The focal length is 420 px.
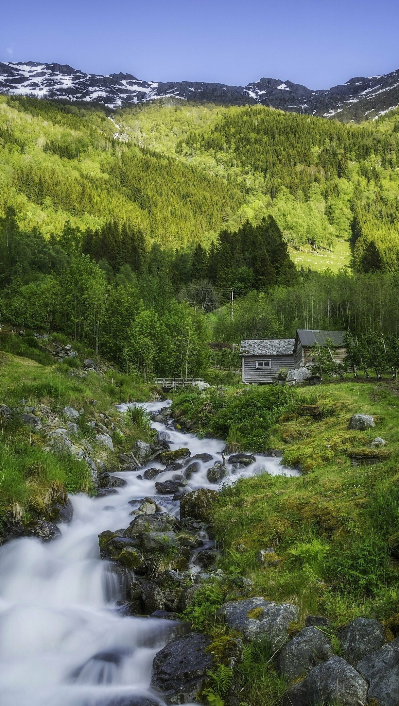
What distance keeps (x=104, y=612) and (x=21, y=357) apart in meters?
18.1

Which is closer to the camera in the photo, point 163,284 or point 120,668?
point 120,668

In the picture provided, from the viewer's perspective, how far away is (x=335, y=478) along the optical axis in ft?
31.9

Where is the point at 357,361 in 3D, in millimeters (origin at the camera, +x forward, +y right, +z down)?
(25609, 9735, 512)

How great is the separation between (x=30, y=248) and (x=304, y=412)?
54.9 m

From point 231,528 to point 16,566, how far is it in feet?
14.3

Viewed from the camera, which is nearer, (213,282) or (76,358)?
(76,358)

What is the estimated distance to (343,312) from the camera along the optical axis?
53.9m

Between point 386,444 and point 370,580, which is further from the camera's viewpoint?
point 386,444

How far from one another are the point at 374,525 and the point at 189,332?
29.9 metres

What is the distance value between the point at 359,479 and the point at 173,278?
7109 centimetres

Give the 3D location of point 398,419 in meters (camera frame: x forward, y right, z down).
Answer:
(13.31, 6.37, 2.13)

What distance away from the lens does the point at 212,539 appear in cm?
947

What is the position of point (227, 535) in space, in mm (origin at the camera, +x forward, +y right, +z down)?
(8844, 593, 3882)

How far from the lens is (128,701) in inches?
217

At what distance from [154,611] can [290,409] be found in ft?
37.9

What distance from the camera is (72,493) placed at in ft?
35.9

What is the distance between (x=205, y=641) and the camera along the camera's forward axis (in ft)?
19.1

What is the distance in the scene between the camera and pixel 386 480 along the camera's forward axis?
8.26 meters

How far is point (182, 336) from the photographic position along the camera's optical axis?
36.8 metres

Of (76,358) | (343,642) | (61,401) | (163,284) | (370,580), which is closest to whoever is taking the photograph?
(343,642)

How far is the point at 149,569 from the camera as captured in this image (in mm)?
8180

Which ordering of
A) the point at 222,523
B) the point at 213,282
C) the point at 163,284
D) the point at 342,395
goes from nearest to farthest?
the point at 222,523 → the point at 342,395 → the point at 163,284 → the point at 213,282
